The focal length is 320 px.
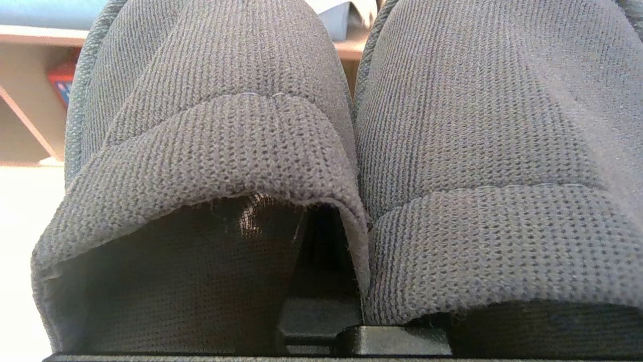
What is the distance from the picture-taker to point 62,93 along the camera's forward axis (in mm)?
789

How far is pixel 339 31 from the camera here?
22.81 inches

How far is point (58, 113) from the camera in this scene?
784 mm

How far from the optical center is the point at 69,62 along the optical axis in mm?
799

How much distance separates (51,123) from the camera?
0.761 metres

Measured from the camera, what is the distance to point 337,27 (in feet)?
1.893
